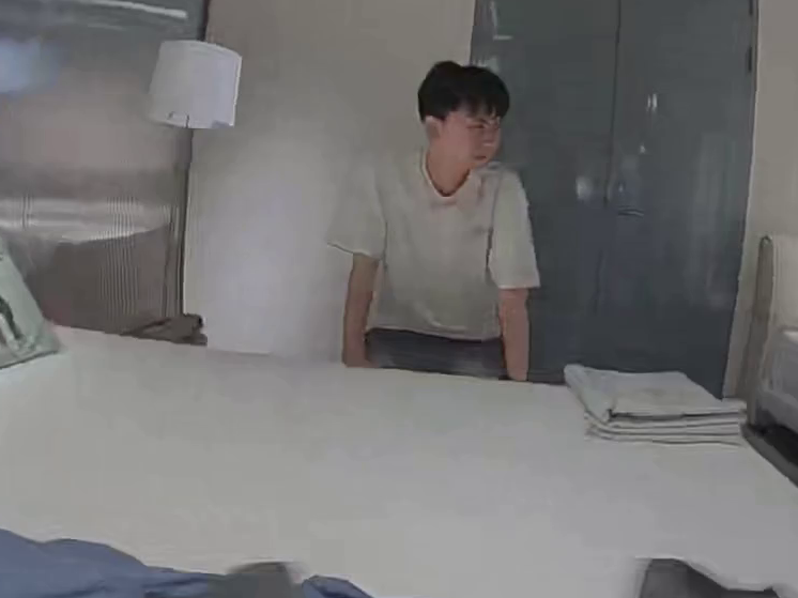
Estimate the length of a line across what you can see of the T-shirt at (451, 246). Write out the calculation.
Actual size ≈ 50.4 cm
Edges: (331, 229), (534, 258)
Size in the image = √((534 - 331)² + (258 - 229)²) = 205 px
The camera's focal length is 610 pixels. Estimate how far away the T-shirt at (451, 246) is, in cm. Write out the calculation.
Distance = focal length × actual size / size in the image = 610 × 50.4 / 205 = 150.0 cm
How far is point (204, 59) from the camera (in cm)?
198.4
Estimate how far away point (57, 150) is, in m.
1.76
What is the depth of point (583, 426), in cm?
106.5
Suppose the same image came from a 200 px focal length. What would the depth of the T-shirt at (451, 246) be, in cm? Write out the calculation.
Distance = focal length × actual size / size in the image = 200 × 50.4 / 205 = 49.2 cm
